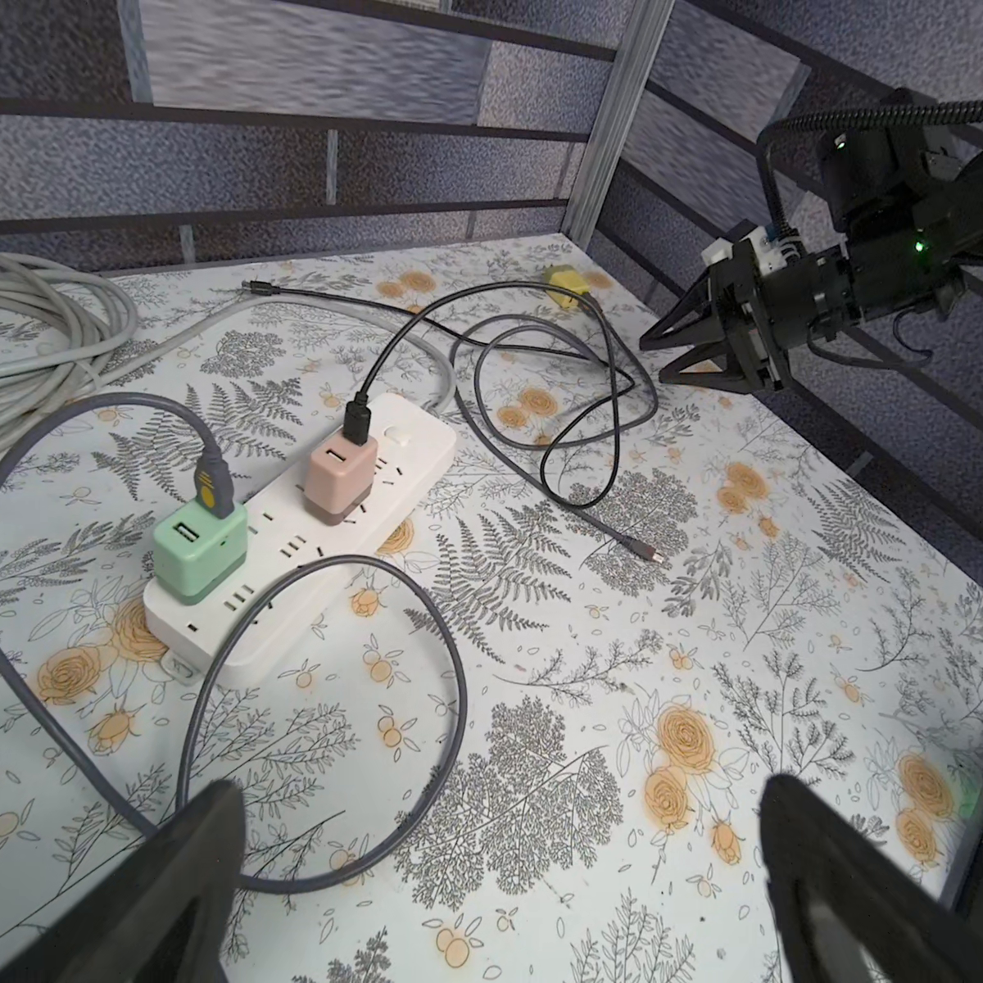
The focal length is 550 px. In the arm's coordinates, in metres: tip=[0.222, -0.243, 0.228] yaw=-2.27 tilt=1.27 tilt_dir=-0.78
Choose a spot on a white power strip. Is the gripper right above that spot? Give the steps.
White power strip: pixel (292, 537)
Going straight down, the gripper lands at: (369, 971)
Error right in the image ≈ -0.078 m
Error up in the image ≈ 0.185 m
Image right, in the arm's axes = (cos(yaw), sin(yaw)) = (cos(-2.27), sin(-2.27)) = (-0.644, -0.765)
Image up, in the arm's axes = (-sin(yaw), cos(yaw)) = (0.765, -0.644)
Move = error right × image right + error up × image up = -0.078 × (-0.644, -0.765) + 0.185 × (0.765, -0.644) = (0.192, -0.059) m
New position = tip + move = (0.222, -0.243) + (0.192, -0.059) = (0.414, -0.302) m
Length of the move = √(0.192² + (-0.059)²) = 0.201 m
Lined up (within 0.02 m)? 0.201 ≥ 0.02, so no
